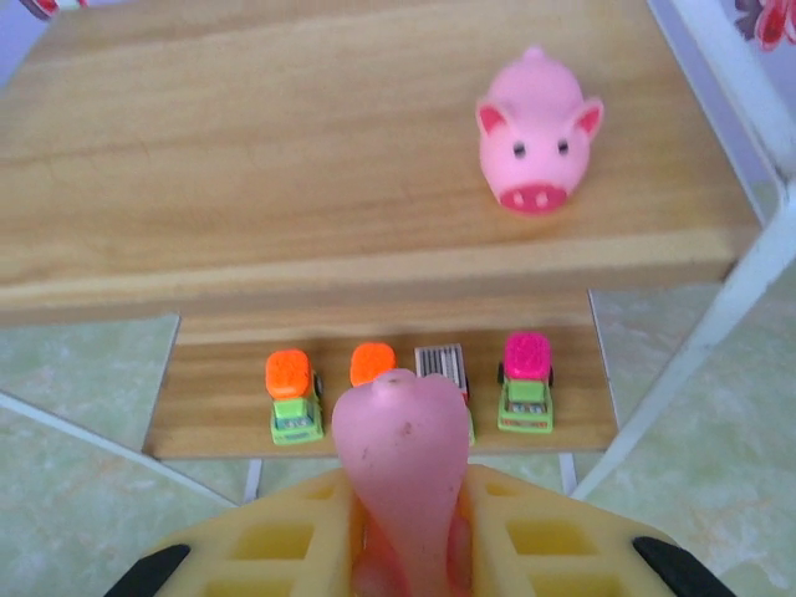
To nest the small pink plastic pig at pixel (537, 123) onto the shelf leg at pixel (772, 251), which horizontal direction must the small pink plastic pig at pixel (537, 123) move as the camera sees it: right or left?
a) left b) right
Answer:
b
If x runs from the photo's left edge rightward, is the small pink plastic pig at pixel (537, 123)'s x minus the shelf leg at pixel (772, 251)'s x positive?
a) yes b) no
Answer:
b
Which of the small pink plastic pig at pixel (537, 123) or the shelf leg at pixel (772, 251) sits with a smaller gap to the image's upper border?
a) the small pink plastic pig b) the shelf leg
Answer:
a
